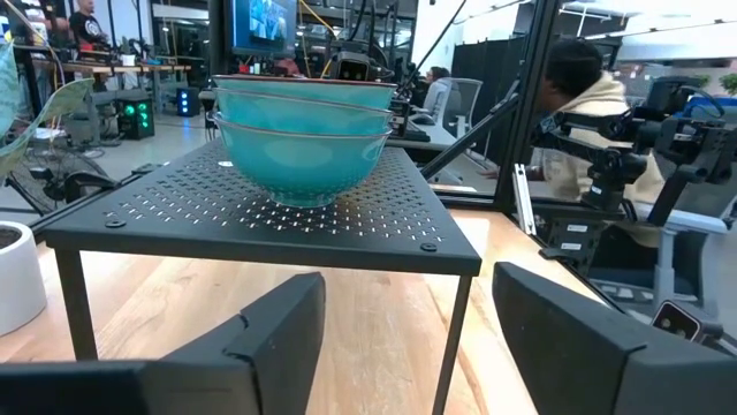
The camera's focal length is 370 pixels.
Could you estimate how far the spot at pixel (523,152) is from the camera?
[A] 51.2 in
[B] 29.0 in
[B] 29.0 in
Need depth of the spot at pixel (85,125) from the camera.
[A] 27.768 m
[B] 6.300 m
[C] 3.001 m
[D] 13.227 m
[C] 3.001 m
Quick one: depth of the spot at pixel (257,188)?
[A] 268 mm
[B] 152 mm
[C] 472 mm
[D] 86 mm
[A] 268 mm
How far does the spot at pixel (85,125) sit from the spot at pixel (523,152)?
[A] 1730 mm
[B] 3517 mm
[B] 3517 mm
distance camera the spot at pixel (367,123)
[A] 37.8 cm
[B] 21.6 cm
[B] 21.6 cm
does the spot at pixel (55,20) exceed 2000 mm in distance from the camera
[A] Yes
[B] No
[A] Yes
